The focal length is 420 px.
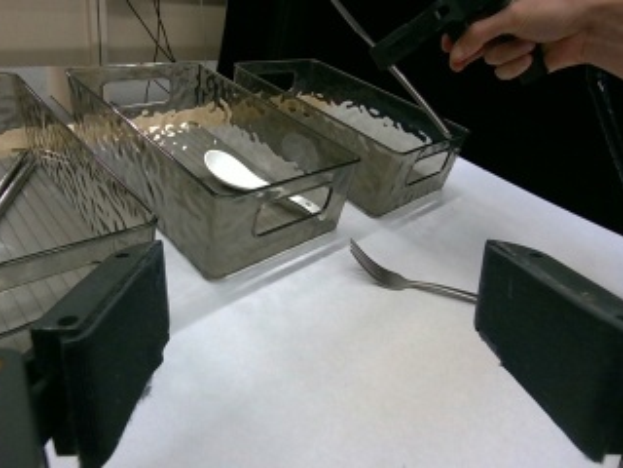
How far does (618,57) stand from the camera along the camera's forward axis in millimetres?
347

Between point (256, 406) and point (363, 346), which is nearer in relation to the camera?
point (256, 406)

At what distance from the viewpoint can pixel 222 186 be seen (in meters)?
0.426

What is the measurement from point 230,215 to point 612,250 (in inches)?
18.56

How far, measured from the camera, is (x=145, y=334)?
8.2cm

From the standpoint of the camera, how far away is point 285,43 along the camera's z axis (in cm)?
141.2

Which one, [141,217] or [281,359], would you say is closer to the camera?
[141,217]

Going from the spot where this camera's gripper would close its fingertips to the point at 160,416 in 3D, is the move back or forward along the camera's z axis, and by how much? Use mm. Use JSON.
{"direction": "forward", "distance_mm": 112}

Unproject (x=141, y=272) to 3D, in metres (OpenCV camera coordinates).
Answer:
(-0.033, 0.007, 0.081)

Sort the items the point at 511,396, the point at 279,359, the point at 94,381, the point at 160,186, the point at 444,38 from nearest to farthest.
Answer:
the point at 94,381 → the point at 279,359 → the point at 511,396 → the point at 160,186 → the point at 444,38

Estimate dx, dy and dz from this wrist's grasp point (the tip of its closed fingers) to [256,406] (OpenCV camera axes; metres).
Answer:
(-0.036, 0.093, 0.131)

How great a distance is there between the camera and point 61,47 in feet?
4.529

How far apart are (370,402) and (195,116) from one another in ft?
1.316

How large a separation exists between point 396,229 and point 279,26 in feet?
3.974

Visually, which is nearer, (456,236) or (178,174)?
(178,174)

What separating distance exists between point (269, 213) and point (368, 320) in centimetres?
14.3

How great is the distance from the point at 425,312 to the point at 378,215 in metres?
0.132

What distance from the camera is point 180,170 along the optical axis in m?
0.295

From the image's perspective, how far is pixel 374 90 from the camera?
1.881ft

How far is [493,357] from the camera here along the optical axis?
323 millimetres

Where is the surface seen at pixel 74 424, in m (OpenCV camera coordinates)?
(-0.037, 0.029, 0.063)

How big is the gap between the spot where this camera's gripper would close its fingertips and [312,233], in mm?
267

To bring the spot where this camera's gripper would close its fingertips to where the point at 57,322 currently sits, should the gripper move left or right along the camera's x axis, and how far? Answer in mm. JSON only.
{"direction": "left", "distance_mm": 42}

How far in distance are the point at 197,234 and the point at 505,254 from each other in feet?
0.810

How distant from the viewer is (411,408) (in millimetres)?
269

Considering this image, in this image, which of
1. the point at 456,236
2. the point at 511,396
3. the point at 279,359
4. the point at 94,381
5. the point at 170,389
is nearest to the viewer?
the point at 94,381

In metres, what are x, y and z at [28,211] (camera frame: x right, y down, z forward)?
(-0.229, -0.018, 0.328)
